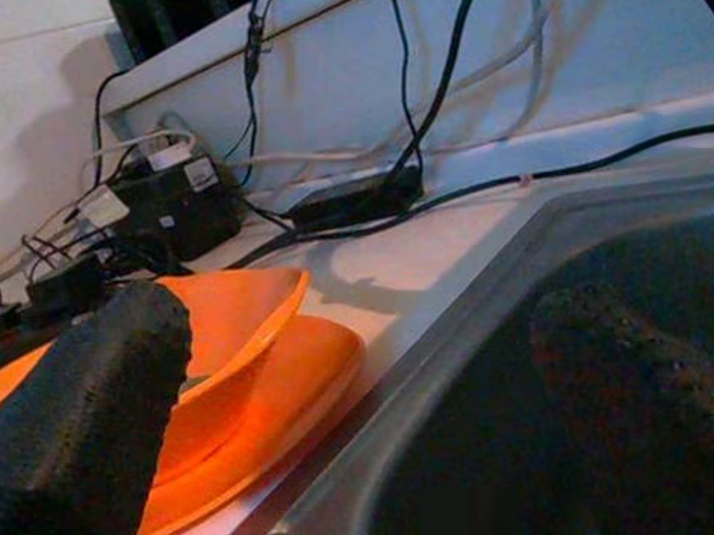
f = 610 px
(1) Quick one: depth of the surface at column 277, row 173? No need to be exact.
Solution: 700 millimeters.
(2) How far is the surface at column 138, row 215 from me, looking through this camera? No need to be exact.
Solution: 702 millimeters.
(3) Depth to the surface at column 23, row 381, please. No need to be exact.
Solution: 70 millimeters.
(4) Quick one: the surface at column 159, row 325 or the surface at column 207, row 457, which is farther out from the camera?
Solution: The surface at column 207, row 457.
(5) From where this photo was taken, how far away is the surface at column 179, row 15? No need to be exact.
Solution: 757 millimeters.
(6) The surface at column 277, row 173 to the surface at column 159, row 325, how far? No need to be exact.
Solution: 628 millimeters.
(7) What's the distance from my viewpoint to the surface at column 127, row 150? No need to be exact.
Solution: 769 millimeters.
